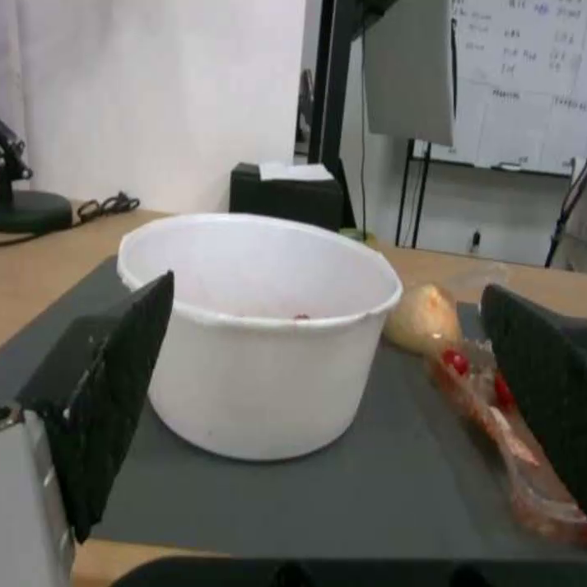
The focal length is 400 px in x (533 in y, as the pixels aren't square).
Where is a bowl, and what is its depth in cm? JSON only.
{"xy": [263, 329], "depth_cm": 22.0}
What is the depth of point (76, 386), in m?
0.075
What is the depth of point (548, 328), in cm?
8.6
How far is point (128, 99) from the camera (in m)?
0.753
